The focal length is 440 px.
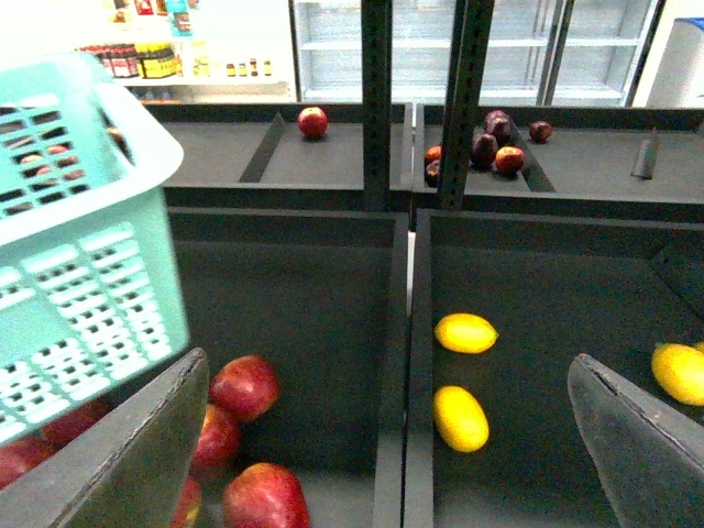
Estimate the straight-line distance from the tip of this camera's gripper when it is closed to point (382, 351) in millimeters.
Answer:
561

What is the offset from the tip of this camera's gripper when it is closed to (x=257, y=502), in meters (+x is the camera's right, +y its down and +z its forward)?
(-0.095, 0.194, 0.303)

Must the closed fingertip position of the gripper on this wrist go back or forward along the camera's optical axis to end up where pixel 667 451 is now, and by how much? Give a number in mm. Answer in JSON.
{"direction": "back", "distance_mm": 28}

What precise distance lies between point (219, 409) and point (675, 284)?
2.535 feet

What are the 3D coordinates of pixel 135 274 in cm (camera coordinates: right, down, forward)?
(-14.9, 0.4, 30.1)

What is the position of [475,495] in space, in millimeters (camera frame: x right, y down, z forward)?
(133, 243, 467)

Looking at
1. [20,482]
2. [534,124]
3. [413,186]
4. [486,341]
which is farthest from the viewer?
[534,124]

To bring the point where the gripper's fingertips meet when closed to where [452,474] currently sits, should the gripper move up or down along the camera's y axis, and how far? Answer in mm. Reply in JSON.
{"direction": "down", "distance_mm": 206}

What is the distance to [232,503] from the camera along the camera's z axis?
1.347ft

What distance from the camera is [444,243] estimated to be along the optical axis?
0.867 meters

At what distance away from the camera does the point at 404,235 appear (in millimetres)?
808

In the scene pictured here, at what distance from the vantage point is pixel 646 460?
7.7 cm

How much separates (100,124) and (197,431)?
0.422 m

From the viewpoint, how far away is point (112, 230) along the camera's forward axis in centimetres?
26.0

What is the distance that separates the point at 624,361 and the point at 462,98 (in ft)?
1.610

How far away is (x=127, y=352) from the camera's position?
1.134 ft

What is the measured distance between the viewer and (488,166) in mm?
1147

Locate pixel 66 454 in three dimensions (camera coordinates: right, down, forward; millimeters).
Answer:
(-44, 29, 67)

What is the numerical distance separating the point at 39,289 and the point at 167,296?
0.304 feet

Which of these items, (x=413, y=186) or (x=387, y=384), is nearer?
(x=387, y=384)

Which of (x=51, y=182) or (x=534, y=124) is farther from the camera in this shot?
(x=534, y=124)

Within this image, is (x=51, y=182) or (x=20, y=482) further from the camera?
(x=51, y=182)

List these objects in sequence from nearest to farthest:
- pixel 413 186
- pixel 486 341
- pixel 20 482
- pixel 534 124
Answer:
pixel 20 482, pixel 486 341, pixel 413 186, pixel 534 124

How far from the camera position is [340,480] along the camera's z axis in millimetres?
479

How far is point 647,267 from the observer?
0.816 metres

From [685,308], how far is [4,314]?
890 millimetres
